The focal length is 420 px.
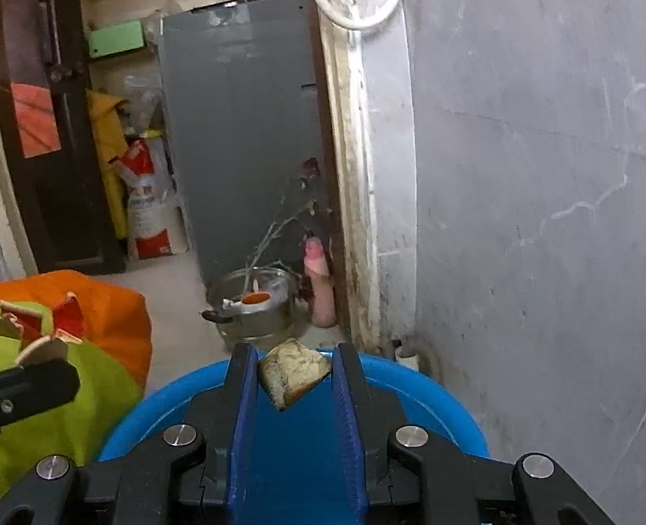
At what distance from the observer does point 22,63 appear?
43.57 inches

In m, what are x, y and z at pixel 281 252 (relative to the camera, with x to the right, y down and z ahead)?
(-0.116, -0.026, 1.155)

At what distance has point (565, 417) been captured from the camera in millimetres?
487

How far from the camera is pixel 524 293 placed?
555 millimetres

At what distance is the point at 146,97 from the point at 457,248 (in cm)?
137.1

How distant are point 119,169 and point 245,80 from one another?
77.5cm

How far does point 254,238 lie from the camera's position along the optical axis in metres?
1.17

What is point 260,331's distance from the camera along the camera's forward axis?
0.98 metres

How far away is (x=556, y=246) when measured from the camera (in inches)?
18.62

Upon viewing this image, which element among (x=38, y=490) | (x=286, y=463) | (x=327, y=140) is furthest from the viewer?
(x=327, y=140)

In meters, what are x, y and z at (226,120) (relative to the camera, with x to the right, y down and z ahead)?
(-0.249, -0.371, 1.031)

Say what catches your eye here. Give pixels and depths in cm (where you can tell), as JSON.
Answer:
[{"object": "blue basin", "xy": [436, 407], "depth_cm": 30.0}, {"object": "red scrap", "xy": [33, 332]}, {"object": "small crumpled beige wrapper", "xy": [293, 373], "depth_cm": 12.6}]

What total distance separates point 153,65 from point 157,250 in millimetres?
808

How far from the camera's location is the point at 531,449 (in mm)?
566

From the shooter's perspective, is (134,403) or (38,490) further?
(134,403)

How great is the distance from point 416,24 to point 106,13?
1.64 meters

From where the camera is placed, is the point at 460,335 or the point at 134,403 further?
the point at 460,335

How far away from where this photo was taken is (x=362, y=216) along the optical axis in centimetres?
84.0
